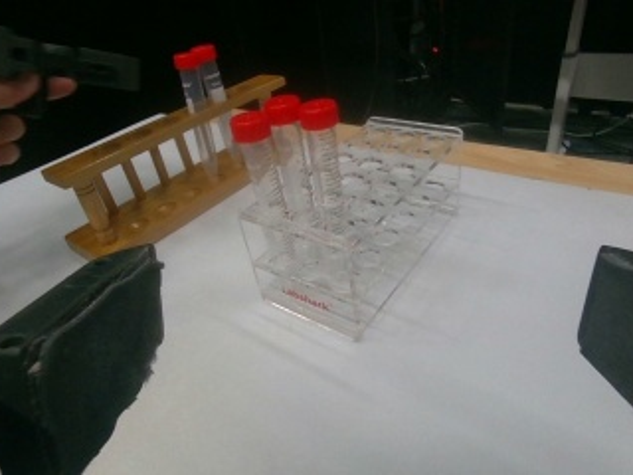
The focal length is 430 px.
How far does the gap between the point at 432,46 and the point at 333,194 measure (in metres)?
1.99

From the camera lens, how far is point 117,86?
317 mm

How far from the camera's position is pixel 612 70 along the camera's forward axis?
1.38 meters

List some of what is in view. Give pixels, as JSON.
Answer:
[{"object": "clear plastic rack", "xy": [353, 226]}, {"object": "wooden tube rack", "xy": [157, 167]}]

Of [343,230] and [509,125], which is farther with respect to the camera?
[509,125]

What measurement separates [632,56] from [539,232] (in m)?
1.42

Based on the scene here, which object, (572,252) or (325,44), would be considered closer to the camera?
(572,252)

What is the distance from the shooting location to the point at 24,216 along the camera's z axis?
454 millimetres

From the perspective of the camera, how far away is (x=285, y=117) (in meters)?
0.24

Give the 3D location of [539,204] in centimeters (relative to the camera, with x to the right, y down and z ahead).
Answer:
(18.1, -2.7, 34.5)

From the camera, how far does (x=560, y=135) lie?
155.4 centimetres

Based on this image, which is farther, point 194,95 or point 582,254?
point 194,95

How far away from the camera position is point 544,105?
2010 mm

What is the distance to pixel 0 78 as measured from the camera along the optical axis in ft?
0.92

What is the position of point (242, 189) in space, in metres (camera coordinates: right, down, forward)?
(-0.075, -0.049, 0.437)

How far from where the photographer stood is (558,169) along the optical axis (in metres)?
0.42

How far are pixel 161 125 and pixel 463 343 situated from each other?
0.29 metres

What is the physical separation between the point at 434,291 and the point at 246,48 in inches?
64.95
